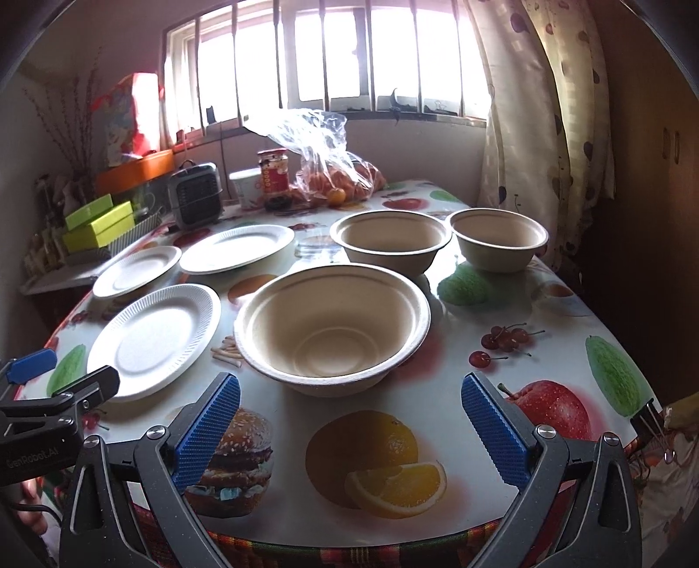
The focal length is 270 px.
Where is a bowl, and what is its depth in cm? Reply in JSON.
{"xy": [323, 330], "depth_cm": 22.5}
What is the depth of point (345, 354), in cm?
20.3
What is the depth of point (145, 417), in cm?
14.8
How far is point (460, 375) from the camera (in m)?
0.18
